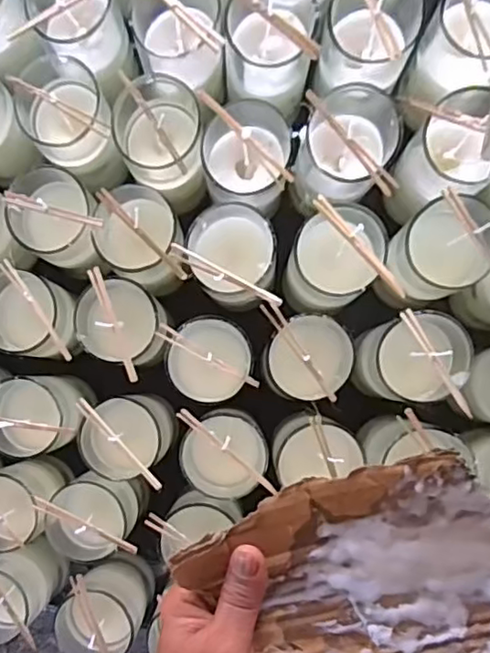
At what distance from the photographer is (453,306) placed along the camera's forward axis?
569mm

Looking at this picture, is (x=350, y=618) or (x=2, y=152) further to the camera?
(x=2, y=152)

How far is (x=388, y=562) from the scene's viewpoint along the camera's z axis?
322mm

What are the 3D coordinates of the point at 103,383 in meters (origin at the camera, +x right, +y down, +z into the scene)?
(-0.143, 0.058, 0.593)

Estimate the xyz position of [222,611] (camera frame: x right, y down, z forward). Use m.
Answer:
(-0.011, 0.153, 0.304)

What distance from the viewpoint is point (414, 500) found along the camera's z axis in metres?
0.320

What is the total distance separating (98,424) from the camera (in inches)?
18.10

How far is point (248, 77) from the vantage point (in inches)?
20.44

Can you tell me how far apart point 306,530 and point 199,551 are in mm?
60

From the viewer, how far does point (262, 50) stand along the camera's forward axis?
52.4cm

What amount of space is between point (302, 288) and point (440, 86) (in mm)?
192

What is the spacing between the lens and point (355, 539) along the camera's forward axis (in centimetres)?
32.4

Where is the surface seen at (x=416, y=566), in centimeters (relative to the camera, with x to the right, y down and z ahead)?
(9.2, 13.0, 32.1)

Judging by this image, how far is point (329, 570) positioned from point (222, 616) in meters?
0.065

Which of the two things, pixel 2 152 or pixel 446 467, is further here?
pixel 2 152

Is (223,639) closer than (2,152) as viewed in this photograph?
Yes

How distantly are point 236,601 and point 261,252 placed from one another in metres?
0.286

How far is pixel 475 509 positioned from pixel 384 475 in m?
0.048

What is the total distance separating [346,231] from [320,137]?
0.105 metres

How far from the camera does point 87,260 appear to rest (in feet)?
1.580

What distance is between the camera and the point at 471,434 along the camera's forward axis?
554mm
